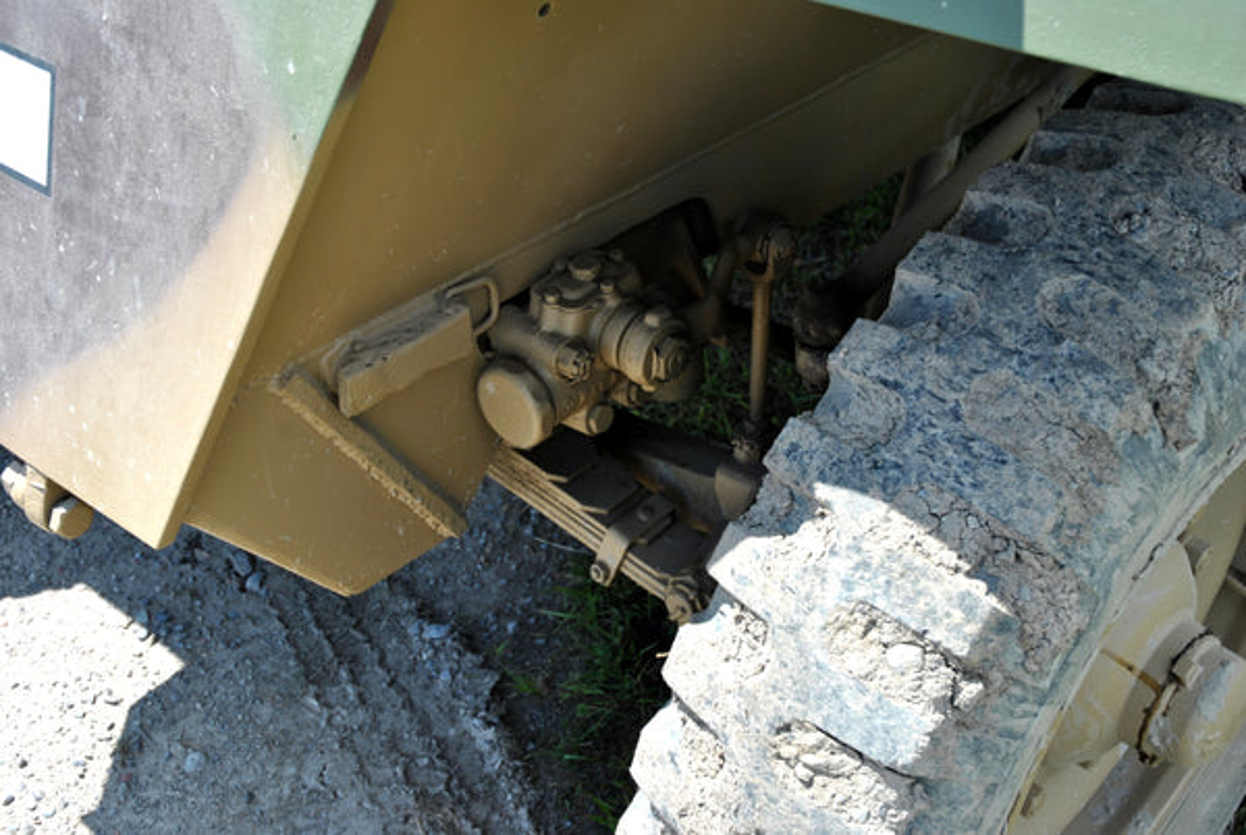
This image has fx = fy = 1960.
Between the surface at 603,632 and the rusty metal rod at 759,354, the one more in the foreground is the rusty metal rod at 759,354.
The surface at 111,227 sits 2.3 metres from the camera.
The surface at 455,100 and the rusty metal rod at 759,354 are 0.7 metres apart.
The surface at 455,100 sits 2.2 metres from the camera.
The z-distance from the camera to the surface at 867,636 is 2.1 metres.
